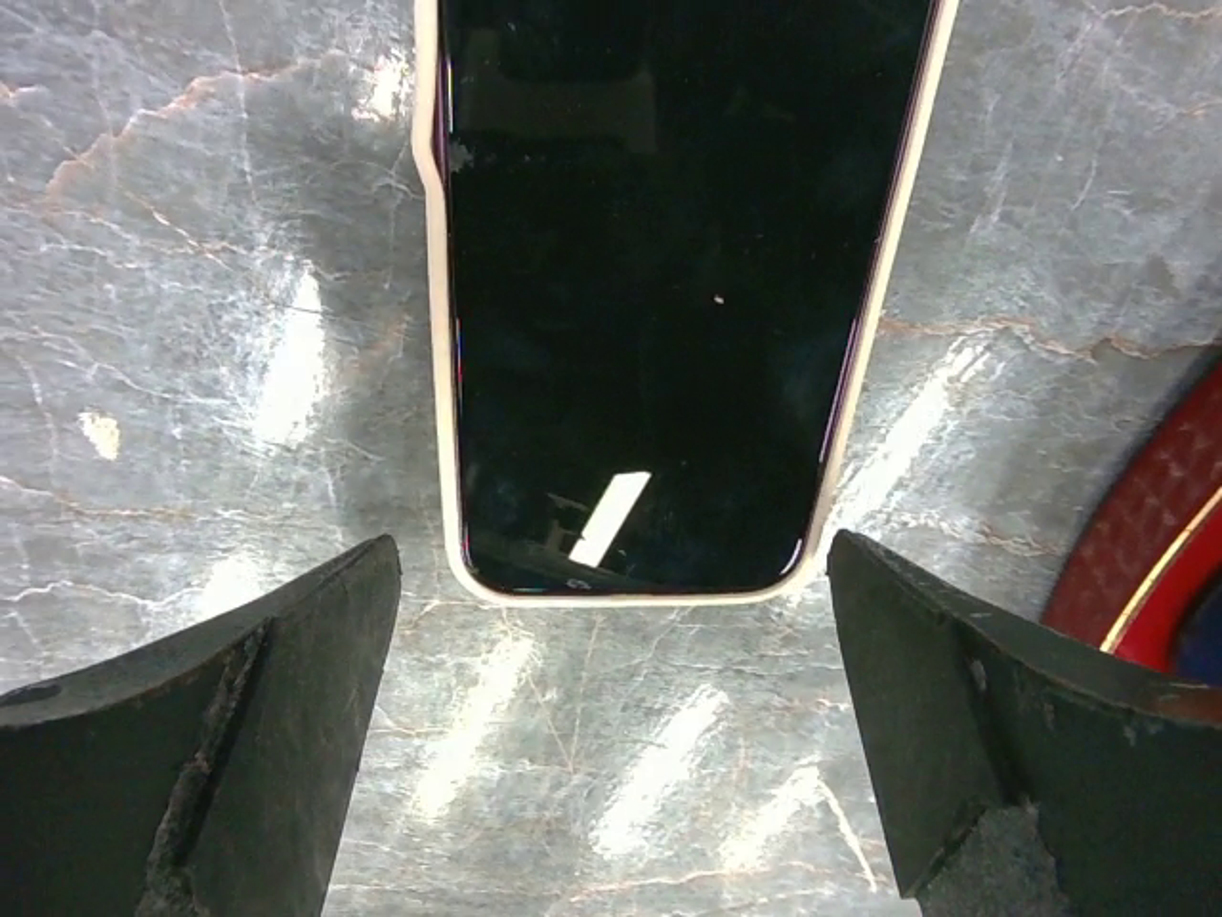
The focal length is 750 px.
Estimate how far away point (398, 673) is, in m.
0.175
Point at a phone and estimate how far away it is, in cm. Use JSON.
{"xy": [669, 182], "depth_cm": 11.5}
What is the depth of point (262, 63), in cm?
10.9
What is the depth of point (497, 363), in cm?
12.7
